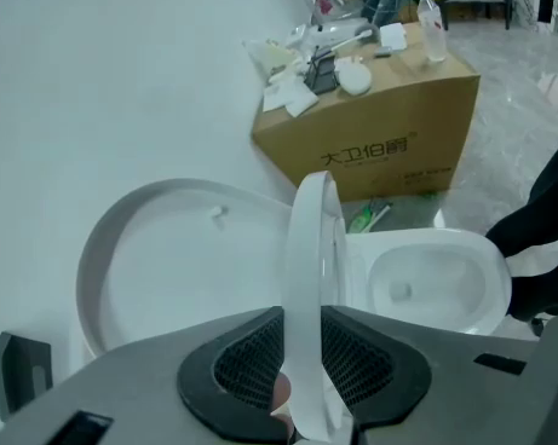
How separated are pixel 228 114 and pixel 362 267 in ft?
2.163

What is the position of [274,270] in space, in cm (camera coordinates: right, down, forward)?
(-1.1, 10.0, 37.4)

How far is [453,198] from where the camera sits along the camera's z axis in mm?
650

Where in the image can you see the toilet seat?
[320, 259]

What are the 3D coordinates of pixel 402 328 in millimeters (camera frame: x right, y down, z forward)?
(55, 49, 66)

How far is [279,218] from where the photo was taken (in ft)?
1.284

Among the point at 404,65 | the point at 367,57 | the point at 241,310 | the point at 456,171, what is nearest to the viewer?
the point at 241,310

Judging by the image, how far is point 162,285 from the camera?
0.709 ft

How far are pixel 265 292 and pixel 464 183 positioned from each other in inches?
40.33

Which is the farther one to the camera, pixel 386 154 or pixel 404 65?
pixel 386 154

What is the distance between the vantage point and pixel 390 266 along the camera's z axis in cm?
52.7

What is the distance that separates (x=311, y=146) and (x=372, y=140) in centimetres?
22.1

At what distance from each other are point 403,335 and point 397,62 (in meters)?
0.735

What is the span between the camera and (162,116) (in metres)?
0.381

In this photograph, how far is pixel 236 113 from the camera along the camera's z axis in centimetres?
60.3

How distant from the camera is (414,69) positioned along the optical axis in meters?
0.348

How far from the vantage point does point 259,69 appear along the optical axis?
73.1 centimetres

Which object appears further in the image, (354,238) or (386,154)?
(386,154)
